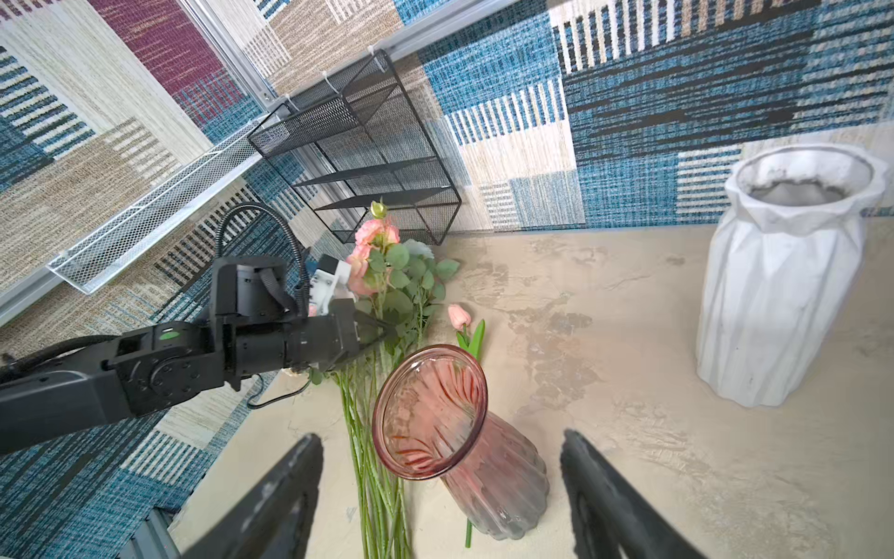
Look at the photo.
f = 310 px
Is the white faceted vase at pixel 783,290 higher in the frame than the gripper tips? Yes.
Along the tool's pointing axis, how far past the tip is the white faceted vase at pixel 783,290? In the gripper's forward direction, the gap from the tips to the white faceted vase at pixel 783,290 measures 13.3 cm.
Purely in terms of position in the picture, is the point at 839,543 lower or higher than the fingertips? The point at 839,543 is lower in the picture.
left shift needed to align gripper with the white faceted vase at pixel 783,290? No
